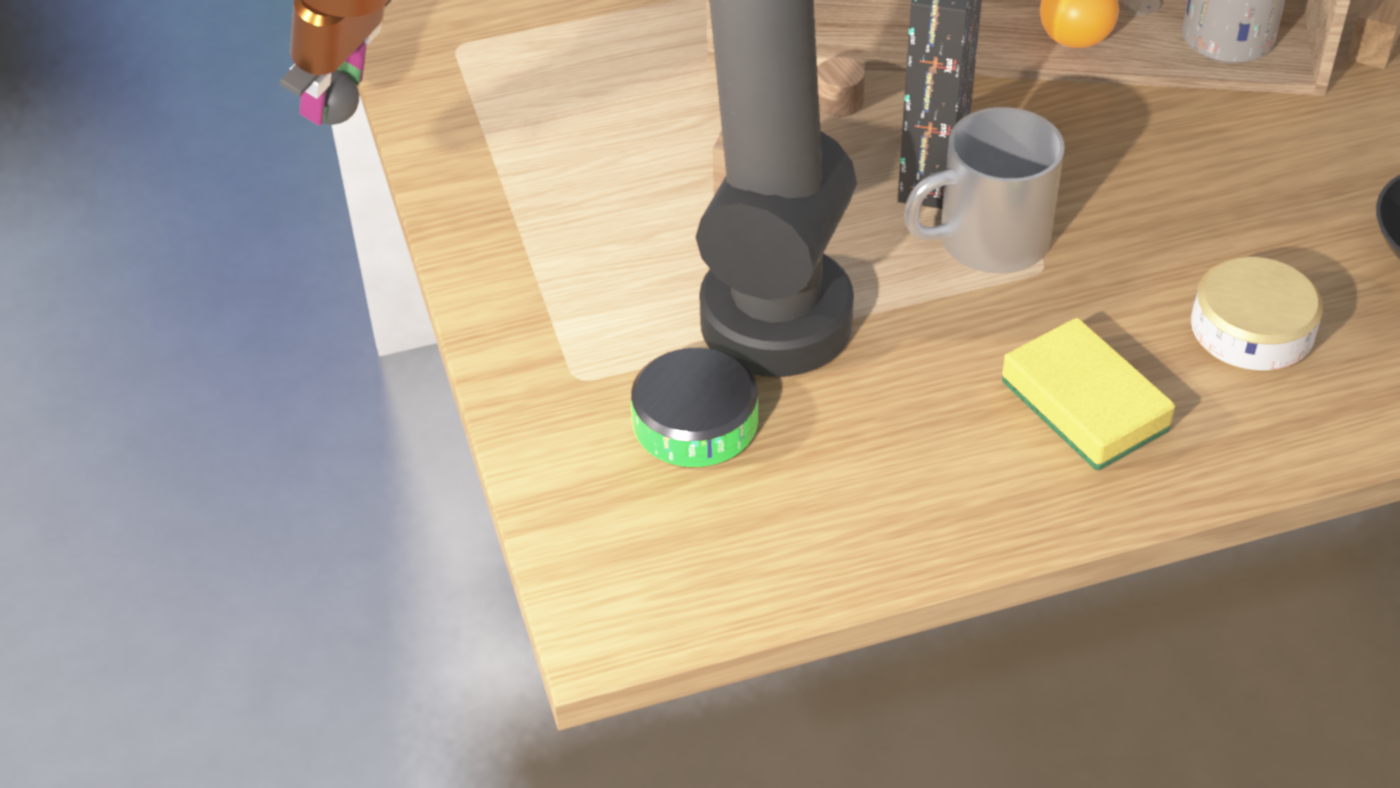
The photo places the can seen at 694,407 at a depth of 132 cm.
From where the picture was taken, the sponge seen at 1087,394 is about 133 cm away.
For the cylinder seen at 841,86 versus pixel 708,374, closer to the camera is pixel 708,374.
The distance from the camera to pixel 822,241 is 131 cm.
Pixel 1070,41 appears at a camera distance of 159 cm.
